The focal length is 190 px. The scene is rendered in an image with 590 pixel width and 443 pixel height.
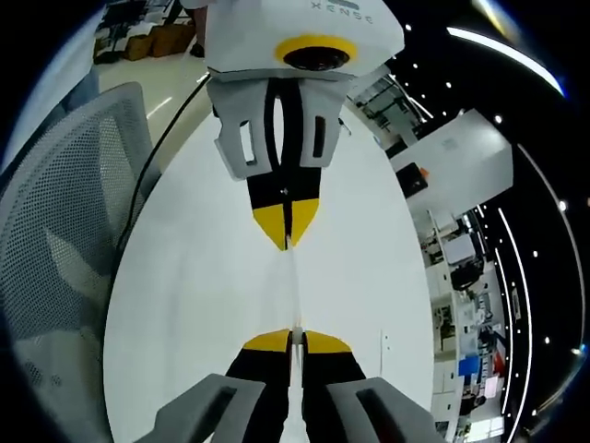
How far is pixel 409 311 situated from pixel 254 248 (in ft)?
2.13

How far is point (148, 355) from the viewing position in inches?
5.99

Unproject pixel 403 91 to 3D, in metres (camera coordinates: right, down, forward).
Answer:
(2.820, -3.789, 3.460)

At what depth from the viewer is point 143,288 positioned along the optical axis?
183 millimetres

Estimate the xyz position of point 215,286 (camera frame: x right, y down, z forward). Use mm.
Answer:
(-112, 70, 251)

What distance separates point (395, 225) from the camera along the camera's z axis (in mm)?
819

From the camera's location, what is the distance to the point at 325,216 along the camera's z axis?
1.573 ft

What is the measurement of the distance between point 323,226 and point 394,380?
0.52 meters

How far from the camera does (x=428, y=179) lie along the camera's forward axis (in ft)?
6.71

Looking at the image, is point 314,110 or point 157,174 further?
point 157,174

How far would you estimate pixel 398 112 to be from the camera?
3.83 m

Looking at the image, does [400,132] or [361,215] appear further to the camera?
[400,132]

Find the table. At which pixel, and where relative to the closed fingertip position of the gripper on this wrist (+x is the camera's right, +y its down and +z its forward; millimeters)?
[202,277], offset (-140, 1, 116)

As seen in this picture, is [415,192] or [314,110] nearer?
[314,110]

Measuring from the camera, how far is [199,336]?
20.7 cm

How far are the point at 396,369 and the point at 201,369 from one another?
1.846 ft

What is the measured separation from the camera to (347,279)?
440 mm

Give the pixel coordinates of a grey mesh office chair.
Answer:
[64, 211]

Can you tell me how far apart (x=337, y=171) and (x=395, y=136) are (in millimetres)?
4746

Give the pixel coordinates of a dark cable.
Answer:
(143,172)

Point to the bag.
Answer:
(294, 286)
